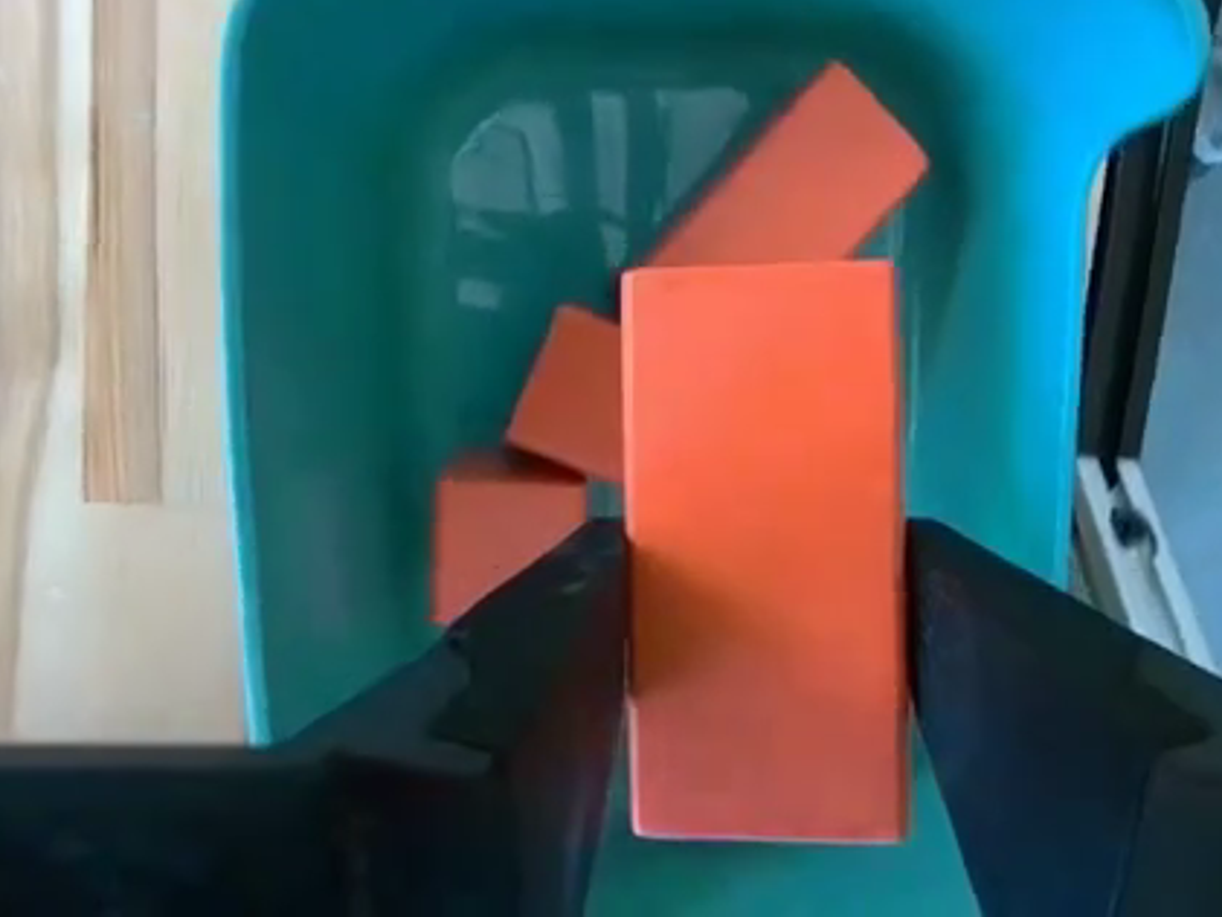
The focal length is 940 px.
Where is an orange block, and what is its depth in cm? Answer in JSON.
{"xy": [759, 346], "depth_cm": 9.7}
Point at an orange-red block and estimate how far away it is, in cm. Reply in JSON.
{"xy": [831, 166], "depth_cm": 18.5}
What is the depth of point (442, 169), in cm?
20.3
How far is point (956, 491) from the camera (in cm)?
21.6
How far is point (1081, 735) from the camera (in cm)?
6.7
